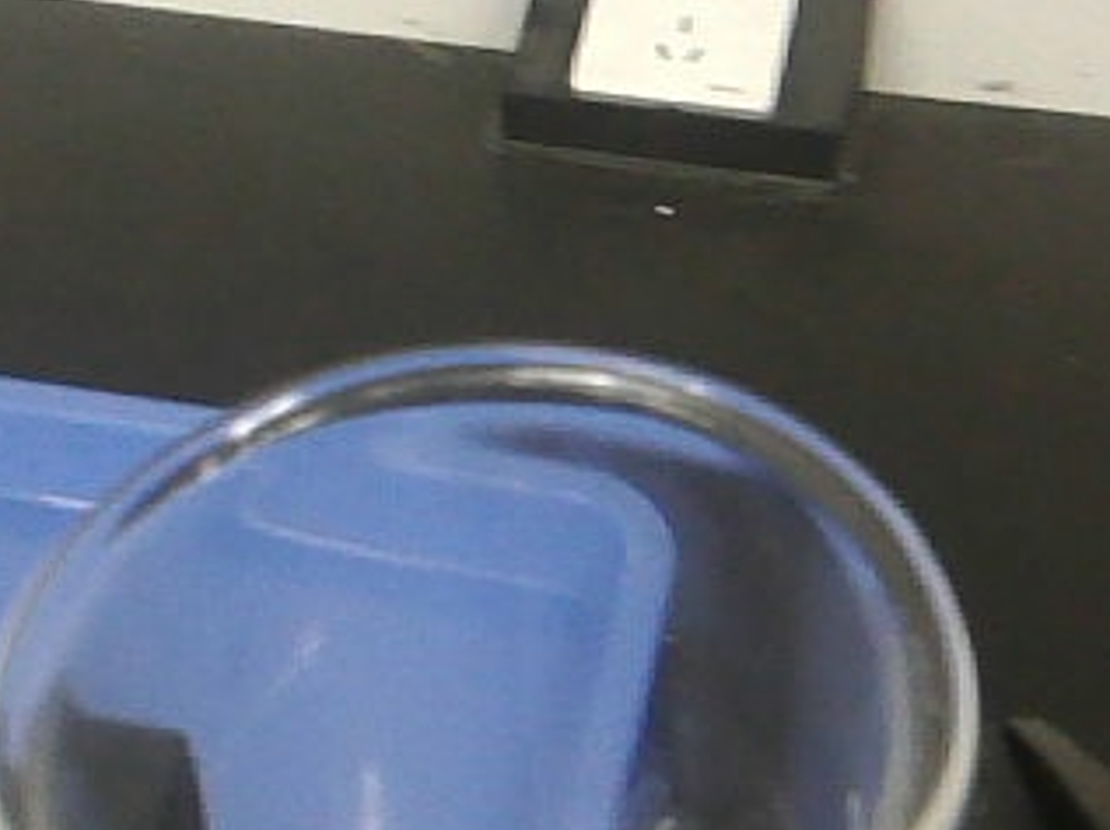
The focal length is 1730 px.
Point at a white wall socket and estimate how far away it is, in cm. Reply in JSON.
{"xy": [691, 12], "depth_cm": 74.6}
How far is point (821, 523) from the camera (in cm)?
11.3
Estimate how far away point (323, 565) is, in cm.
13.2
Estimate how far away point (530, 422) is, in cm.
12.4
